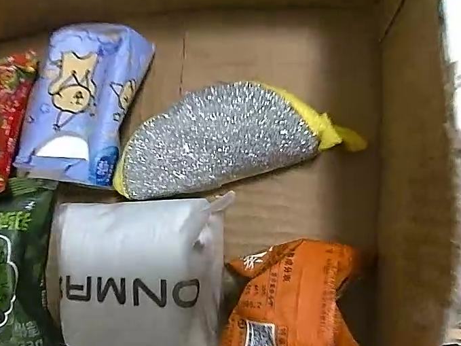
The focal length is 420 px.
> Taking the top-left corner as the origin, which would have the minimum y pixel coordinate, the silver scrubber or the orange packet @ (x=292, y=317)?
[a] the orange packet
[b] the silver scrubber
[b] the silver scrubber
> To put the white pack @ (x=133, y=296) dead centre, is aiming the camera a bit more to the right the correct fix?
[a] yes
[b] no
[b] no
> If a robot correctly reported which side of the green packet @ (x=4, y=276) the silver scrubber is on, what did it report, left or right?
[a] left
[b] right
[b] right
> Which of the green packet @ (x=4, y=276) or the blue tissue pack @ (x=82, y=99) could be slid left, as the camera sees it, without getting any closer to the other?
[a] the blue tissue pack
[b] the green packet
[b] the green packet
> Which way do you tap the orange packet @ (x=292, y=317), left or right in this view, to close the gap between it and the silver scrubber?
[a] right
[b] left
[b] left
> If the white pack @ (x=133, y=296) were mistakenly moved to exactly where the orange packet @ (x=292, y=317) is, would it shift to the right or left?
[a] right
[b] left
[a] right
